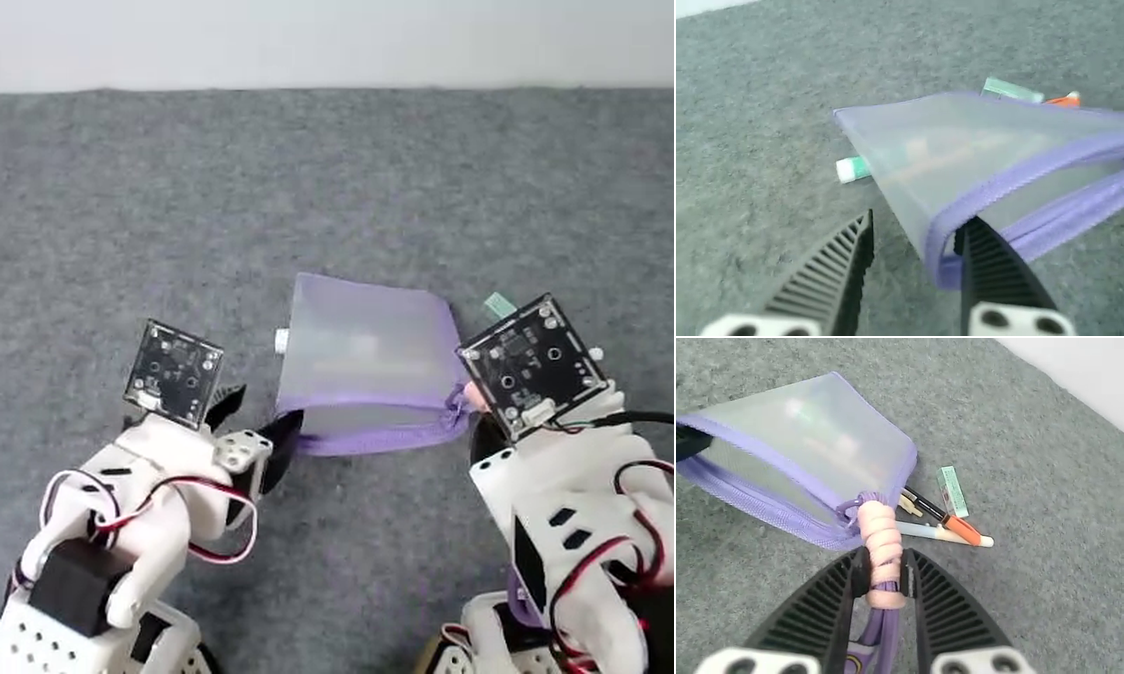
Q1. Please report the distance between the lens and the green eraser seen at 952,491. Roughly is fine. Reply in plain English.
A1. 35 cm, roughly.

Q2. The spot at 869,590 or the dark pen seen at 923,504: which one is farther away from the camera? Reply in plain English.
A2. I think the dark pen seen at 923,504.

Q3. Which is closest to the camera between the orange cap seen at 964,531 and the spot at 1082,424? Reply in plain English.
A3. The nearer one is the orange cap seen at 964,531.

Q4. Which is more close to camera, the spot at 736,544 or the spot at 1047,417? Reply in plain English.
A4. The spot at 736,544, it seems.

